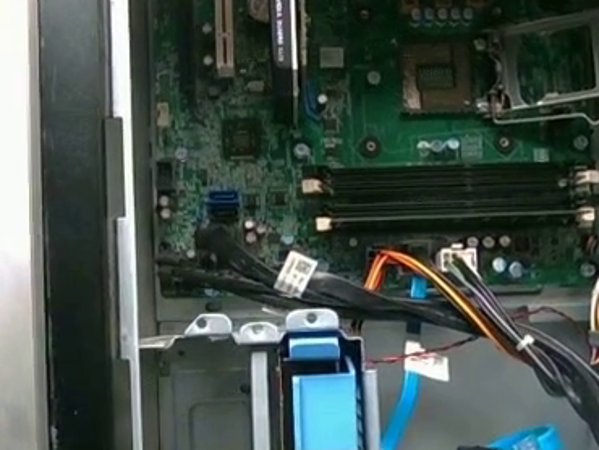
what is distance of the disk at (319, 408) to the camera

Estimated at 0.206 m.

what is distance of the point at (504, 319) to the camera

Estimated at 0.298 m.

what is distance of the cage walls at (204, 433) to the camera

Estimated at 0.352 m.

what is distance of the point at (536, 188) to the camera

Estimated at 0.354 m.

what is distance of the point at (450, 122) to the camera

Estimated at 0.367 m.

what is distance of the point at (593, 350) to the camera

Estimated at 0.334 m.

